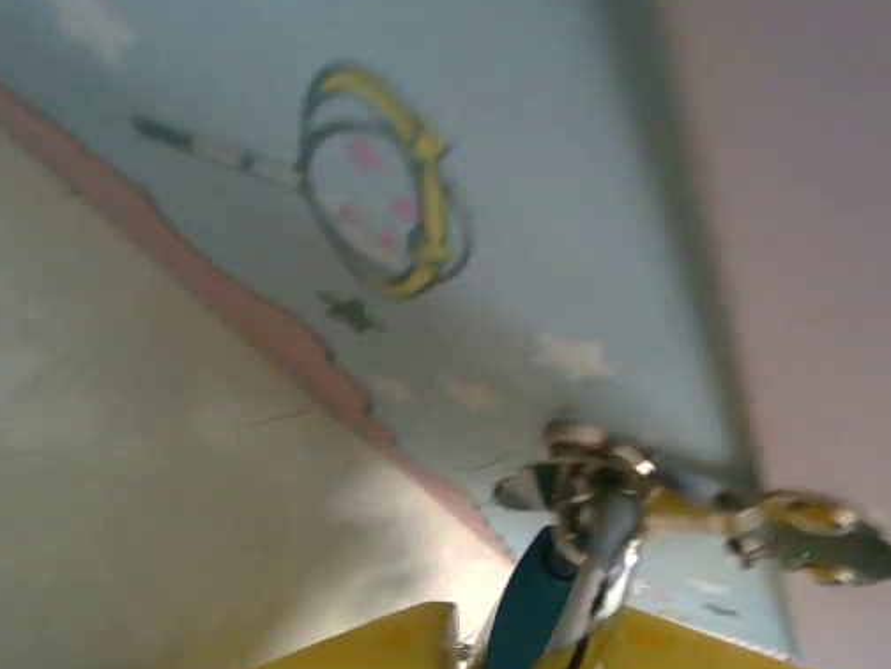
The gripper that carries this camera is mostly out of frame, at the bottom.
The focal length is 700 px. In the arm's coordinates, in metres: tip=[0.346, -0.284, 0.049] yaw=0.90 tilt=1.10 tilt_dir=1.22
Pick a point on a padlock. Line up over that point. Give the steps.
Padlock: pixel (520, 659)
Spot straight below the gripper: (357, 594)
Gap right in the image ≈ -0.016 m, ignoring height (the point only appears right of the landing spot because of the viewpoint)
Gap up in the image ≈ 0.009 m, ignoring height (the point only appears below the landing spot because of the viewpoint)
Image right, in the arm's axes = (cos(yaw), sin(yaw)) = (cos(0.90), sin(0.90)) = (0.622, 0.783)
Image up, in the arm's axes = (-sin(yaw), cos(yaw)) = (-0.783, 0.622)
Move = gap right × image right + gap up × image up = -0.016 × (0.622, 0.783) + 0.009 × (-0.783, 0.622) = (-0.017, -0.007) m
New position = tip + move = (0.346, -0.284) + (-0.017, -0.007) = (0.329, -0.291) m
Length of the move = √((-0.017)² + (-0.007)²) = 0.018 m
Lined up to begin with (within 0.02 m)? 0.018 < 0.02, so yes
